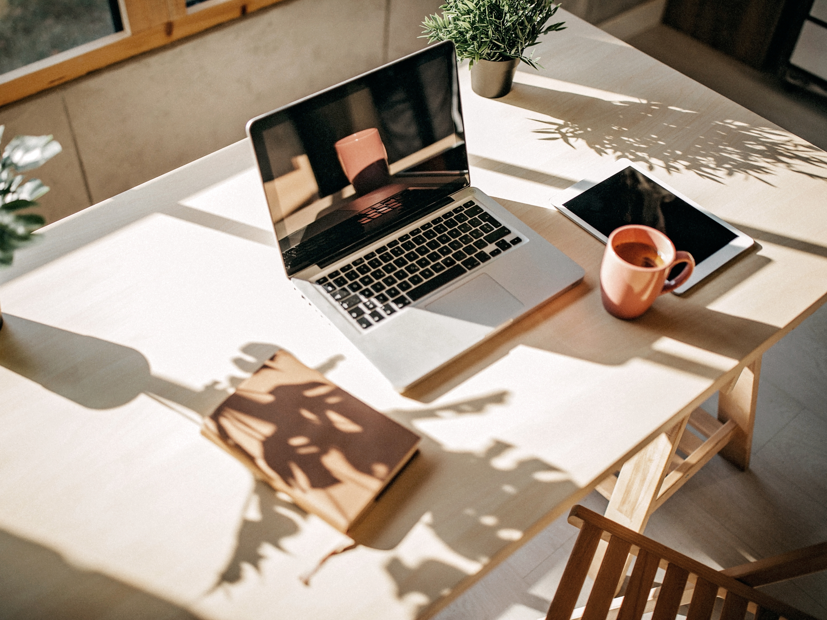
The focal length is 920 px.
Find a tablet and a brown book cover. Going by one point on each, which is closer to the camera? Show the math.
Tablet: at (655, 212), depth ≈ 118.3 cm
Brown book cover: at (312, 440), depth ≈ 95.8 cm
Comparison: 95.8 < 118.3
Answer: brown book cover
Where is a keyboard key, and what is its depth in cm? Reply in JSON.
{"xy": [436, 283], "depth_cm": 108.9}
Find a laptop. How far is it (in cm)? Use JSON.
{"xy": [398, 218], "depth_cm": 114.1}
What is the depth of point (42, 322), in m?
1.061
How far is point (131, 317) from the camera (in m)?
1.073
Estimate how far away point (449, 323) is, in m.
1.056
